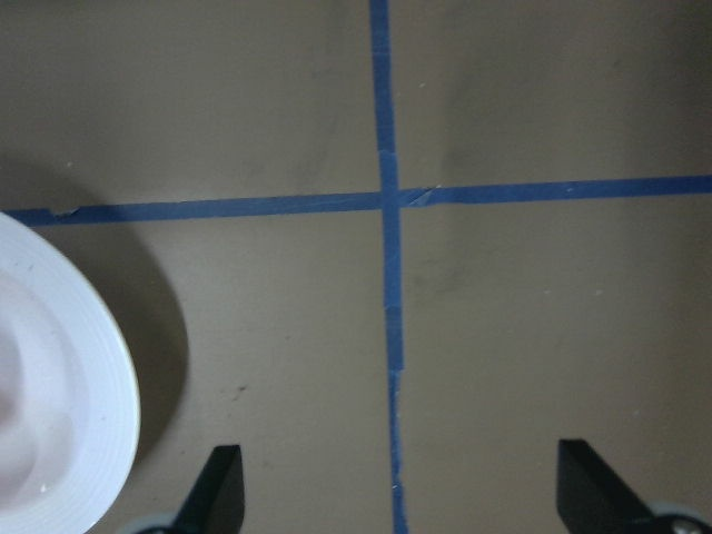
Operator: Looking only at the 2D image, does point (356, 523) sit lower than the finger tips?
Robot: Yes.
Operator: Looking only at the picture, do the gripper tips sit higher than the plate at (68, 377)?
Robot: No.
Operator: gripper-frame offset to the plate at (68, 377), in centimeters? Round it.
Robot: Left: 18 centimeters, then down: 2 centimeters, then forward: 14 centimeters.
